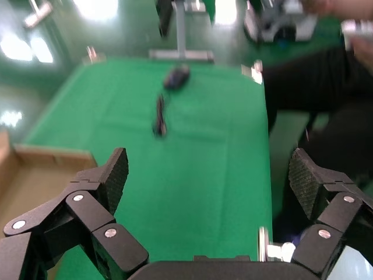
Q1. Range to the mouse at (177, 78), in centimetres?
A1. Maybe 73.1 cm.

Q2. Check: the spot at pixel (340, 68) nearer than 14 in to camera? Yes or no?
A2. No

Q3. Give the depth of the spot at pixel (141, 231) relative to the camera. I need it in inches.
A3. About 18.6 in from the camera.

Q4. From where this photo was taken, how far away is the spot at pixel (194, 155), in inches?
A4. Roughly 23.0 in.

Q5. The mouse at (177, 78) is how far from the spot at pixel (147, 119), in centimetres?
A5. My estimate is 16.5 cm.

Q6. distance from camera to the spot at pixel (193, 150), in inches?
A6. Looks like 23.4 in.

